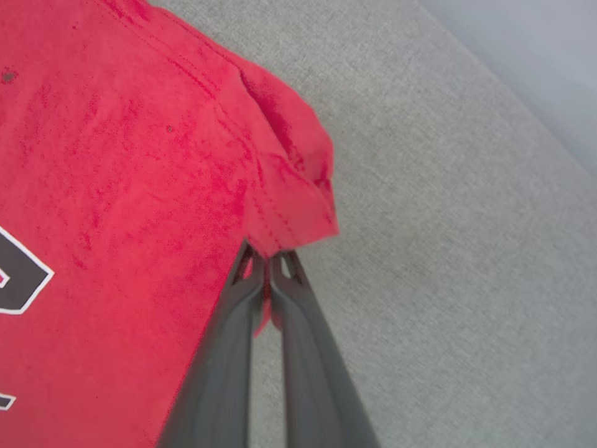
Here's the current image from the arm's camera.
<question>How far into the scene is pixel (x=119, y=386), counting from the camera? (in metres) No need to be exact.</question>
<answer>0.17 metres from the camera.</answer>
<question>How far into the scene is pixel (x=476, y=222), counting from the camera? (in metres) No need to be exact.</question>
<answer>0.20 metres from the camera.</answer>
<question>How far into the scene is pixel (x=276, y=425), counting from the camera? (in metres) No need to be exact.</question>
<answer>0.19 metres from the camera.</answer>
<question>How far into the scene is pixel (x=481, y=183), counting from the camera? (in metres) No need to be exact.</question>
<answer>0.20 metres from the camera.</answer>
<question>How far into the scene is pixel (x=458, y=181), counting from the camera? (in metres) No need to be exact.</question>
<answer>0.20 metres from the camera.</answer>
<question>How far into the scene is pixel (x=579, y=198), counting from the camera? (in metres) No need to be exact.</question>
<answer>0.23 metres from the camera.</answer>
